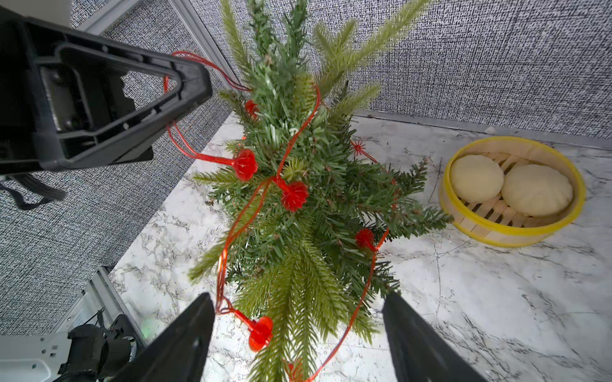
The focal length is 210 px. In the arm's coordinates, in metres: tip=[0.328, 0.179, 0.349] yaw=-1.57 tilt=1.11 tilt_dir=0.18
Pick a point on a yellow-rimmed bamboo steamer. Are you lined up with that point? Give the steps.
Yellow-rimmed bamboo steamer: at (497, 233)
Spot straight below the gripper: (331, 321)
Error right in the image ≈ 0.213 m
Error up in the image ≈ 0.118 m
Image right, in the arm's axes = (cos(yaw), sin(yaw)) = (cos(-1.57), sin(-1.57)) = (0.001, -1.000)
Image up, in the arm's axes = (-sin(yaw), cos(yaw)) = (1.000, 0.001)
Move = error right × image right + error up × image up = 0.213 × (0.001, -1.000) + 0.118 × (1.000, 0.001) = (0.118, -0.213) m
New position = tip + move = (0.328, 0.179) + (0.118, -0.213) = (0.446, -0.034) m
Distance to move = √(0.118² + (-0.213)²) = 0.244 m
Lined up (within 0.02 m)? 0.244 ≥ 0.02, so no
